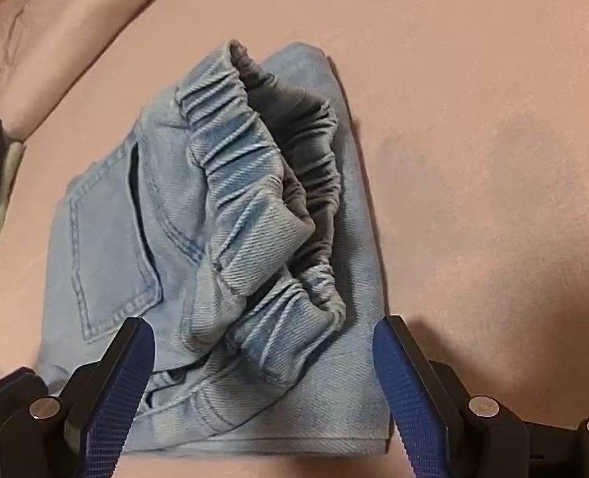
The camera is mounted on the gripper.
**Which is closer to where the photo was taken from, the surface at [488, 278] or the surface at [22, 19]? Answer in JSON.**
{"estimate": "surface at [488, 278]"}

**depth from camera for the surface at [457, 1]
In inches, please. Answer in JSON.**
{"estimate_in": 6.8}

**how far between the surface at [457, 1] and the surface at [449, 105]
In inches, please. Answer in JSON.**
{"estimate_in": 2.6}

